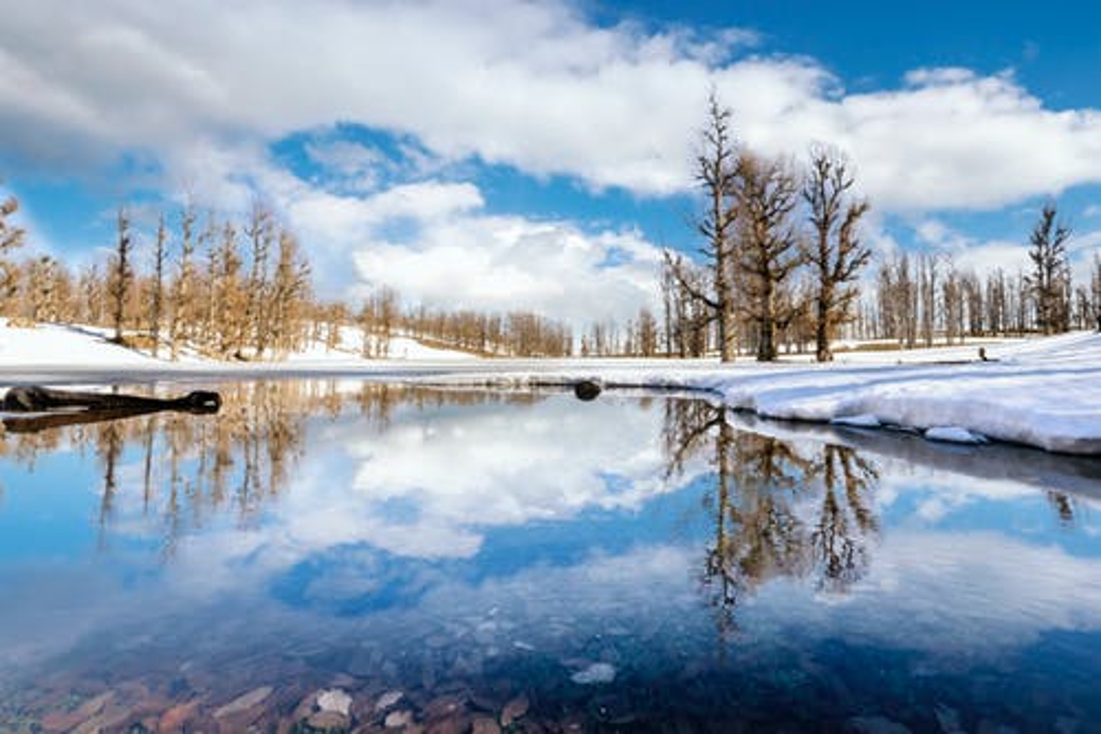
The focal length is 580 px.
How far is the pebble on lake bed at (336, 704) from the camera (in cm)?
239.8
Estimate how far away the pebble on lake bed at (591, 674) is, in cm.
263.5
